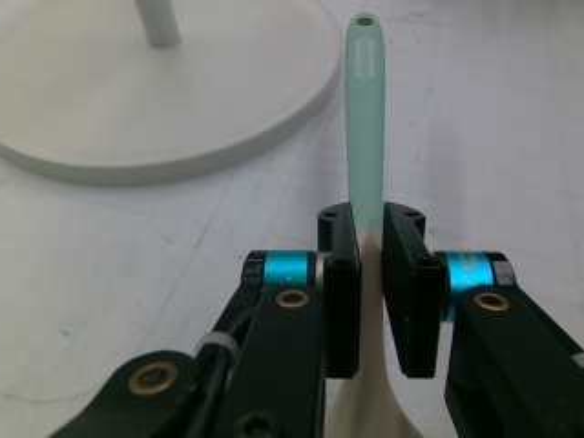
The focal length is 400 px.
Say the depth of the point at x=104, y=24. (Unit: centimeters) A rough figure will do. Approx. 25 cm
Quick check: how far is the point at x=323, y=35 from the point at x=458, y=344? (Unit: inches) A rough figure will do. Approx. 9 in
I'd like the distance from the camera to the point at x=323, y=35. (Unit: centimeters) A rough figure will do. Approx. 24 cm
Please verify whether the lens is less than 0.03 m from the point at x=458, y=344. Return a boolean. False
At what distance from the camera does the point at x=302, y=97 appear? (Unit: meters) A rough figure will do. Approx. 0.20 m
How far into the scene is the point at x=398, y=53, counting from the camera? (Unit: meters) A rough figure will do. Approx. 0.25 m
